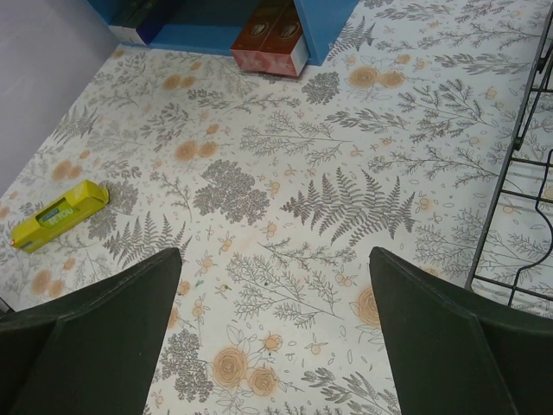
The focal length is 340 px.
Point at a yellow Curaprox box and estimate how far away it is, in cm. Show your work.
Pixel: (87, 198)
Endpoints: (14, 246), (102, 187)
Apparent span = √((102 − 14)² + (246 − 187)²) = 106 px
True span ≈ 17.1 cm
Depth = focal length × true span ÷ apparent span = 340 × 17.1 ÷ 106 = 54.8 cm
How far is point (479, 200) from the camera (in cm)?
35.0
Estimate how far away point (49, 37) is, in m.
0.693
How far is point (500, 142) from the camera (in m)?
0.368
